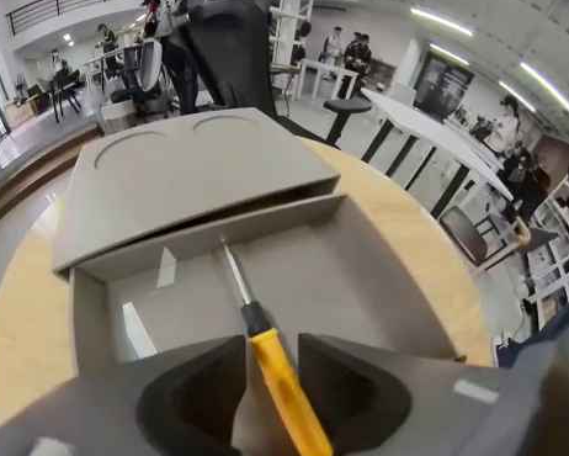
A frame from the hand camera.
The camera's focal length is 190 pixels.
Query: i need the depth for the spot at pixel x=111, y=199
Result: It's 4.2 in away.
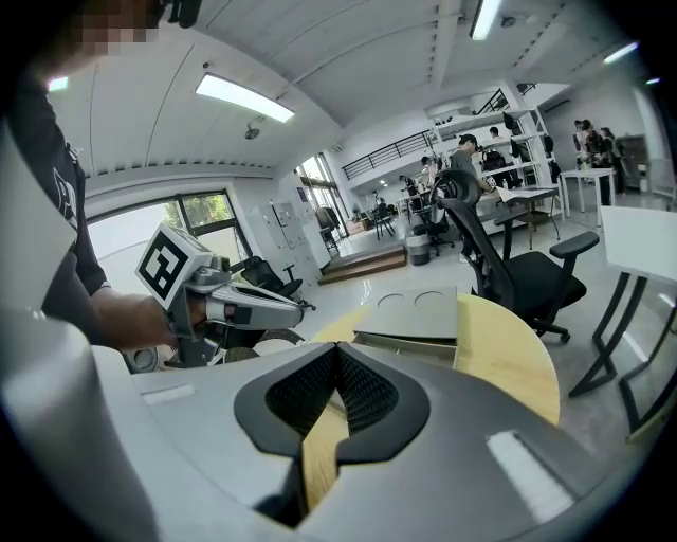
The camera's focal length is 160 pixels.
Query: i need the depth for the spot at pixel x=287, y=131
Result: It's 87.8 in away.
